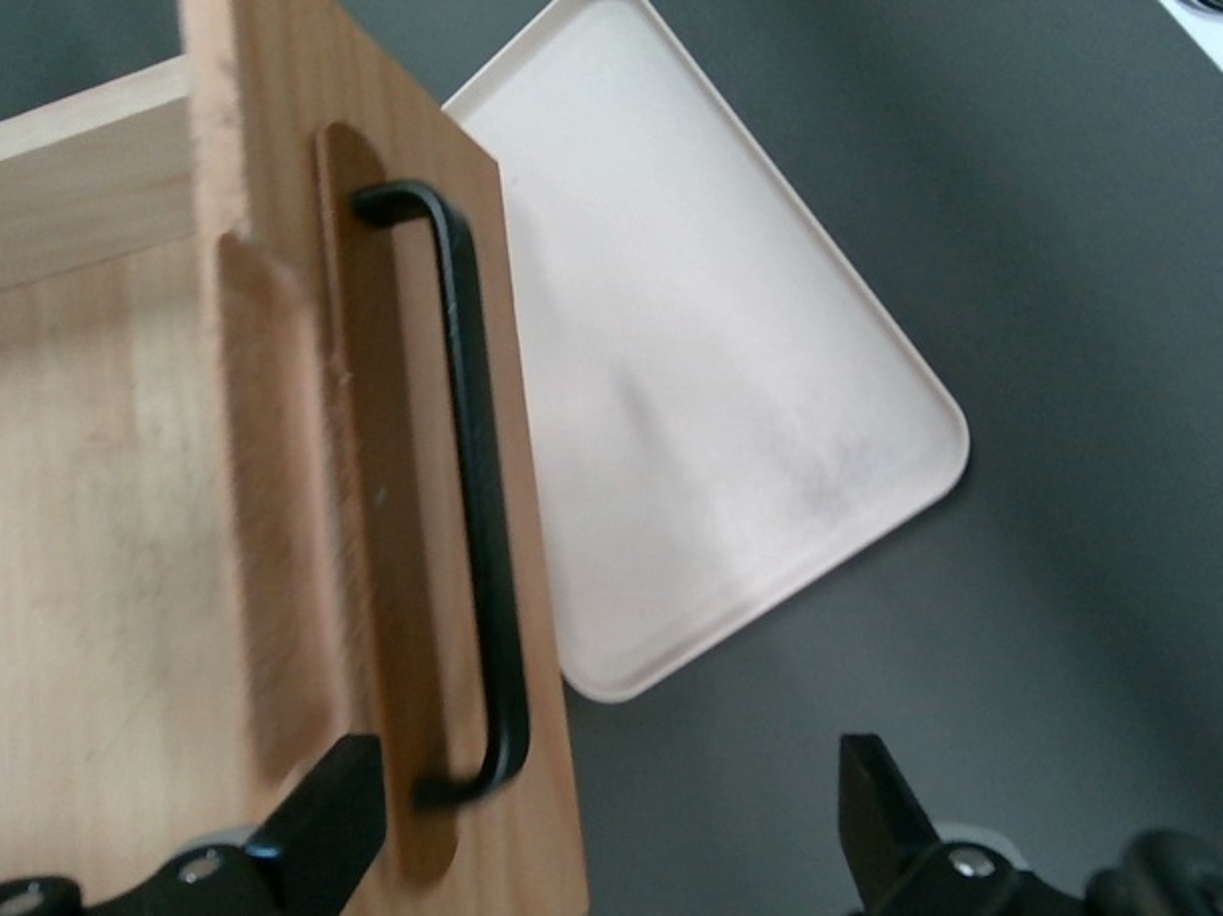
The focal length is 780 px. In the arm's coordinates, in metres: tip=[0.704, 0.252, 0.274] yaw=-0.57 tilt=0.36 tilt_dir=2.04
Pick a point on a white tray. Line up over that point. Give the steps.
White tray: at (738, 420)
Where the gripper would land: (799, 599)
Offset right in the picture: about -0.031 m
Offset up in the picture: about 0.102 m
Picture right, in the arm's axes = (cos(yaw), sin(yaw)) = (cos(-0.57), sin(-0.57)) = (0.842, -0.540)
Picture up, in the arm's axes = (-sin(yaw), cos(yaw)) = (0.540, 0.842)
Move = offset right * picture right + offset up * picture up = -0.031 * (0.842, -0.540) + 0.102 * (0.540, 0.842) = (0.029, 0.103) m
Goal = tip + move = (0.704, 0.252) + (0.029, 0.103) = (0.733, 0.355) m
Distance to move = sqrt(0.029^2 + 0.103^2) = 0.107 m
Lined up already (within 0.02 m)? 0.107 >= 0.02, so no
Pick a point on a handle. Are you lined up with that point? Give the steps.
Handle: at (394, 201)
Where the gripper would land: (799, 599)
Offset right in the picture: about -0.063 m
Offset up in the picture: about 0.130 m
Picture right, in the arm's axes = (cos(yaw), sin(yaw)) = (cos(-0.57), sin(-0.57)) = (0.842, -0.540)
Picture up, in the arm's axes = (-sin(yaw), cos(yaw)) = (0.540, 0.842)
Move = offset right * picture right + offset up * picture up = -0.063 * (0.842, -0.540) + 0.130 * (0.540, 0.842) = (0.017, 0.143) m
Goal = tip + move = (0.704, 0.252) + (0.017, 0.143) = (0.721, 0.395) m
Distance to move = sqrt(0.017^2 + 0.143^2) = 0.144 m
Lined up (within 0.02 m)? 0.144 >= 0.02, so no
